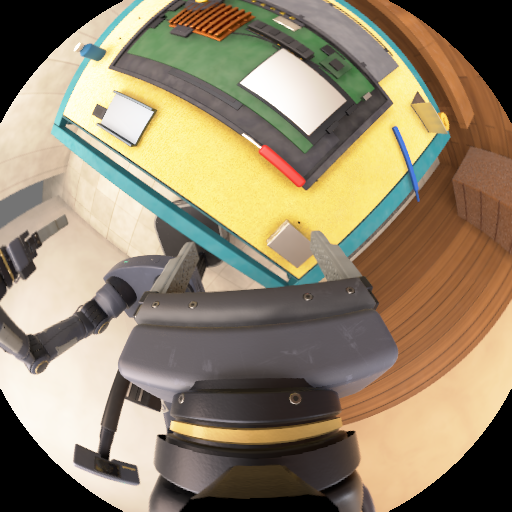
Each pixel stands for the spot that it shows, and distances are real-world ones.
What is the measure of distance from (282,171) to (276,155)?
0.128 feet

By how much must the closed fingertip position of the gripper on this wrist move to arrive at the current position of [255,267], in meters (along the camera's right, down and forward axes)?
(0.001, 0.048, 0.404)

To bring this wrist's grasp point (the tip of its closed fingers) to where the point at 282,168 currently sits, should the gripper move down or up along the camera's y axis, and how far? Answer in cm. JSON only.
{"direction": "up", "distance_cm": 18.2}

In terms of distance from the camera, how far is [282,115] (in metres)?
0.29

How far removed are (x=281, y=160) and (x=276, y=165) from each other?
0.053 feet

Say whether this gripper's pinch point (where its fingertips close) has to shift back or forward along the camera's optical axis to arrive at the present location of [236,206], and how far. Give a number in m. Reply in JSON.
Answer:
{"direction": "forward", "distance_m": 0.291}

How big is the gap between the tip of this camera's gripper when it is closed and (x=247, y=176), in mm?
314

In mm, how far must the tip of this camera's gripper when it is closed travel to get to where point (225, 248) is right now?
375

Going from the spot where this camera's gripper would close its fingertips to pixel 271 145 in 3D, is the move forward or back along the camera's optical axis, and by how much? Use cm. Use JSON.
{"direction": "forward", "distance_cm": 17.9}

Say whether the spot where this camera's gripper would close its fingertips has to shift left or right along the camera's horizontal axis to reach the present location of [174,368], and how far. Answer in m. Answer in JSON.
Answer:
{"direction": "left", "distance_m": 0.024}

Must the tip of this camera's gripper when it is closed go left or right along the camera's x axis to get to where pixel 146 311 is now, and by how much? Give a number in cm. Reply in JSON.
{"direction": "left", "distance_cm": 4.9}

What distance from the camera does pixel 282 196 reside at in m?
0.44

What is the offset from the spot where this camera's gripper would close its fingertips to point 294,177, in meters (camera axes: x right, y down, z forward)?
(0.090, -0.166, 0.194)

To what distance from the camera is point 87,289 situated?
90.3cm

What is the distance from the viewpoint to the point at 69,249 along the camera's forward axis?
0.91 meters

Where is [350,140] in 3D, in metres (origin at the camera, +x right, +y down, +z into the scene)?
(0.234, -0.286, 0.318)

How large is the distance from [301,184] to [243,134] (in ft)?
0.57

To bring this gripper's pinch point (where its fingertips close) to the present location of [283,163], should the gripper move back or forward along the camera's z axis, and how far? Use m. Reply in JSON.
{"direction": "forward", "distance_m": 0.177}

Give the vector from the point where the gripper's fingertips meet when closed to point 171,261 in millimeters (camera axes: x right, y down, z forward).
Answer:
(-66, 15, -33)

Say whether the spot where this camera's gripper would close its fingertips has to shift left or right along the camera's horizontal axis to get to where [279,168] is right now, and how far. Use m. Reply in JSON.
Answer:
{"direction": "right", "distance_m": 0.055}
